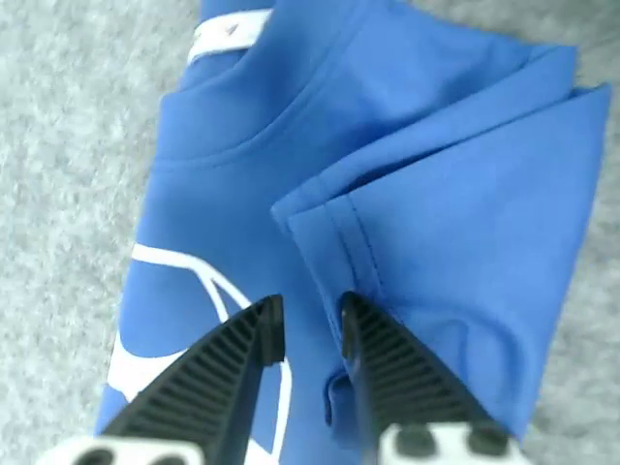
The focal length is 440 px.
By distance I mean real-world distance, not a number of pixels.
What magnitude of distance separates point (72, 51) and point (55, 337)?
117mm

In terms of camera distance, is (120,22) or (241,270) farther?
(120,22)

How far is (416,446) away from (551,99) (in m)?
0.10

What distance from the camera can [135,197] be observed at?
0.17m

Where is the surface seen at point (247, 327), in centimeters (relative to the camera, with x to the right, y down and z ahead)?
(-1.6, 2.5, 11.6)

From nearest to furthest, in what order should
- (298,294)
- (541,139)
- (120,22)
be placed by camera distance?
(541,139) → (298,294) → (120,22)

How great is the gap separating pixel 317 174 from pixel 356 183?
1.5cm

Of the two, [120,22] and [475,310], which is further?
[120,22]

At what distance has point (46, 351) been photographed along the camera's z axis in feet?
0.60

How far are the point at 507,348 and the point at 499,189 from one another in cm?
4.7

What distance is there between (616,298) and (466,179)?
60 mm

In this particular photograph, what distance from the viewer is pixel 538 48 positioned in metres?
0.12

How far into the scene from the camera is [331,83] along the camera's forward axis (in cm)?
13.6

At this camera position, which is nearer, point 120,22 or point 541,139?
point 541,139

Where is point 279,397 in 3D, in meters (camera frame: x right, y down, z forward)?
(-0.010, 0.057, 0.154)

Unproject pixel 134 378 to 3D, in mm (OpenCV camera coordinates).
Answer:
(-63, 52, 159)

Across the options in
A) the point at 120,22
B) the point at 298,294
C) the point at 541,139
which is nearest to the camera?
the point at 541,139

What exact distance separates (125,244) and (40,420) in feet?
0.28

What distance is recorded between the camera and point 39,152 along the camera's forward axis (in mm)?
182

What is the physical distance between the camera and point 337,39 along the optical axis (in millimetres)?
136

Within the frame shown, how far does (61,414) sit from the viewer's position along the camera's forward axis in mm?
182

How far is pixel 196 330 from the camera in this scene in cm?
15.5

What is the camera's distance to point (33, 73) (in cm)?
18.2
